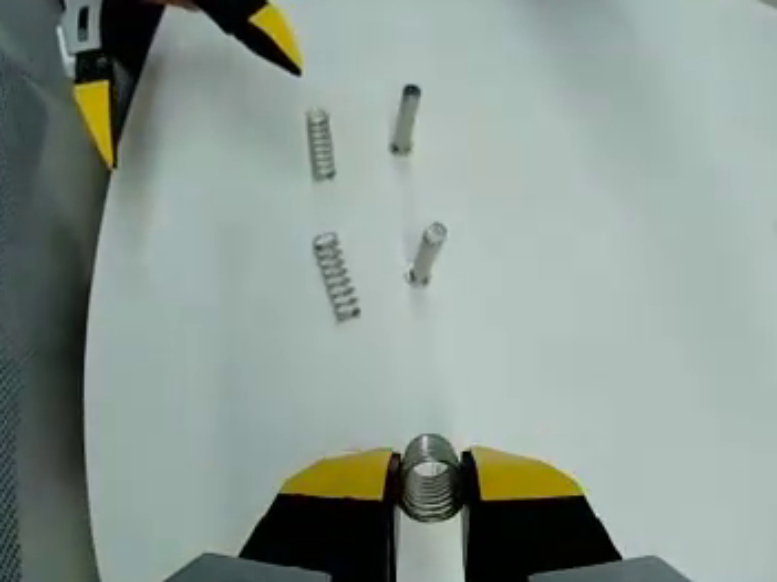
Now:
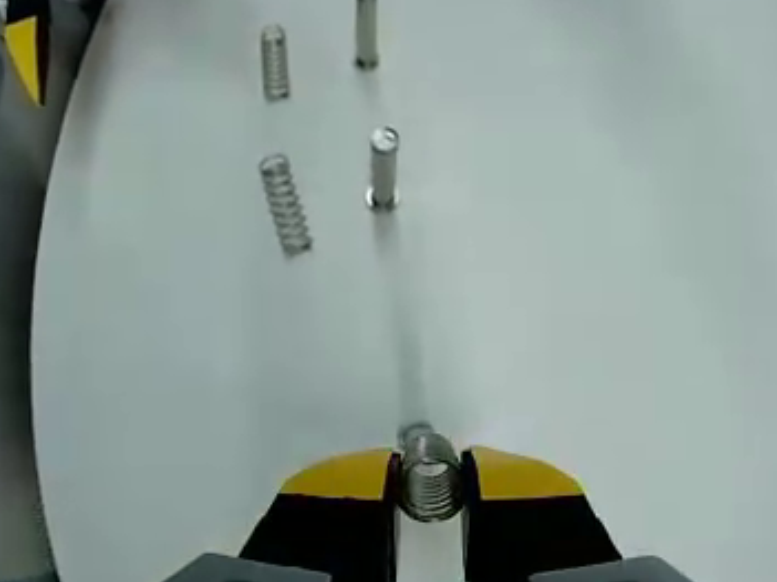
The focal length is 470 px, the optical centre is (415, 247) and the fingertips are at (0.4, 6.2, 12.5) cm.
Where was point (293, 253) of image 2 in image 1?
[343, 318]
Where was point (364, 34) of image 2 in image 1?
[402, 124]
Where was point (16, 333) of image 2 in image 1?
[68, 373]
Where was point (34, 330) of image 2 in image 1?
[86, 371]
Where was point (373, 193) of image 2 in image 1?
[411, 269]
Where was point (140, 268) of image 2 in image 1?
[198, 326]
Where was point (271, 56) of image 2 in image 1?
[316, 137]
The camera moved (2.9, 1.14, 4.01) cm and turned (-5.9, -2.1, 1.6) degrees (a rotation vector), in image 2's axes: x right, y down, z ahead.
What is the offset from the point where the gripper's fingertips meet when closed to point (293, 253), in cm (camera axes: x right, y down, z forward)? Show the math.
Match in image 1: (343, 318)
Lens distortion: small
Corrected for the turn = (343, 318) rotated by (5.9, 2.1, -1.6) degrees = (363, 271)
Parallax in x = 363 − 293 = 70 px
Pixels from centre = 363 − 415 = -52 px
Depth = (focal length × move right − pixels from centre × move ahead) / parallax = (470 × 2.9 − (-52) × 4.01) / 70 = (1363 − (-208.52)) / 70 = 1571.52 / 70 = 22.5 cm
Right of the camera = (x − centre x) × depth / focal length = (293 − 415) × 22.5 / 470 = -5.8 cm
Down from the camera = (y − centre y) × depth / focal length = (253 − 247) × 22.5 / 470 = 0.3 cm
Offset = (right, down, depth) − fingertips = (-5.8, 0.3, 22.5) − (0.4, 6.2, 12.5) = (-6.2, -5.9, 10.0) cm
Between the fingers? no
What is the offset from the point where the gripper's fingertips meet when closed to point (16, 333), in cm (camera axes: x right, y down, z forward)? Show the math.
Match in image 1: (68, 373)
Lens distortion: too large to triangulate
Estimated depth ≈ 20.7 cm
Right of the camera ≈ -24.5 cm
Down from the camera ≈ 5.3 cm
Offset = (right, down, depth) − fingertips = (-24.5, 5.3, 20.7) − (0.4, 6.2, 12.5) = (-24.9, -0.9, 8.2) cm
Between the fingers? no
